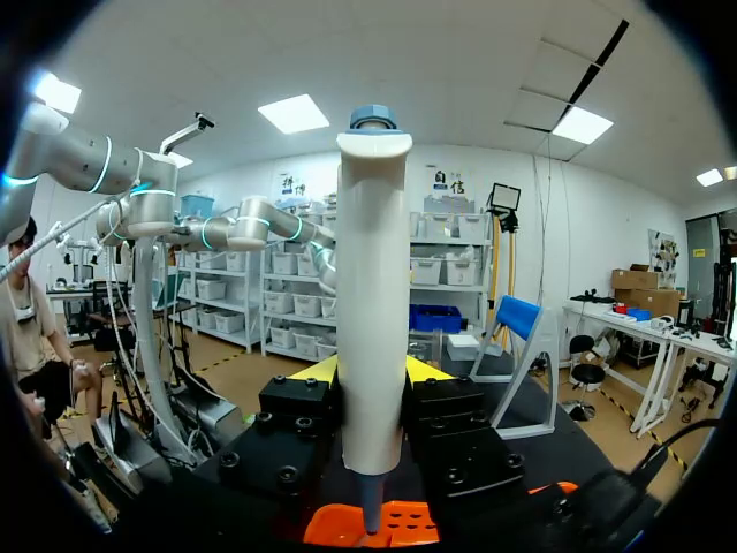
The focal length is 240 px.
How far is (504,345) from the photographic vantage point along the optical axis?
2.05m

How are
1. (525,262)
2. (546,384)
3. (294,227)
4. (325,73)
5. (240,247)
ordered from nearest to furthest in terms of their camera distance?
1. (240,247)
2. (294,227)
3. (325,73)
4. (546,384)
5. (525,262)

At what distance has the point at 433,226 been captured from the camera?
2.17 meters

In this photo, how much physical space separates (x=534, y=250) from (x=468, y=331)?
1.32 m

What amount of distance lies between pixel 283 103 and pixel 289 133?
24.61 inches

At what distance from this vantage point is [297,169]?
3032 millimetres

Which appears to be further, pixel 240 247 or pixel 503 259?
pixel 503 259

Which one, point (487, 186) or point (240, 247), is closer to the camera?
point (240, 247)

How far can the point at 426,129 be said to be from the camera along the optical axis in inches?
92.32

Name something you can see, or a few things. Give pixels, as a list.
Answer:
- pipette [372,288]

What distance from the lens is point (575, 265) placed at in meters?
2.28

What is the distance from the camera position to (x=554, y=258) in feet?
7.70

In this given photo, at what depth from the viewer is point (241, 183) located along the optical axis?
10.611 ft

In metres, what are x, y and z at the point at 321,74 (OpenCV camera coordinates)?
(-0.426, -1.608, 1.501)

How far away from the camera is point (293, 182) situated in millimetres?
3037

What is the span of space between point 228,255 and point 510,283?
316.3 centimetres

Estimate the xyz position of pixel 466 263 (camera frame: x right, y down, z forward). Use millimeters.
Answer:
(811, -50, 2003)

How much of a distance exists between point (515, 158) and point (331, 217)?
2.37m
